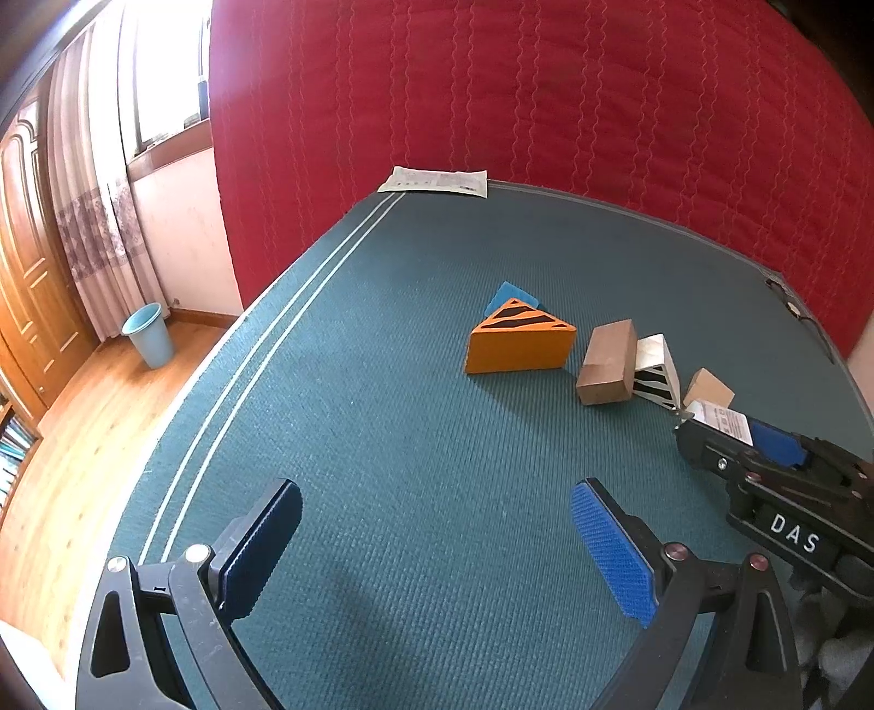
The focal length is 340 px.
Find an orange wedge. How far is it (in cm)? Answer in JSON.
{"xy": [519, 344], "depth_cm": 16.8}
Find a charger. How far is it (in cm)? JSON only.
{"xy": [716, 418], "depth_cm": 13.6}
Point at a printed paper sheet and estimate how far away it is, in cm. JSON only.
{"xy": [435, 181], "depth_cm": 40.8}
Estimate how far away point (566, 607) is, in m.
0.102
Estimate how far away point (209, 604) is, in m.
0.046
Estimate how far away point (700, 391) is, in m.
0.163
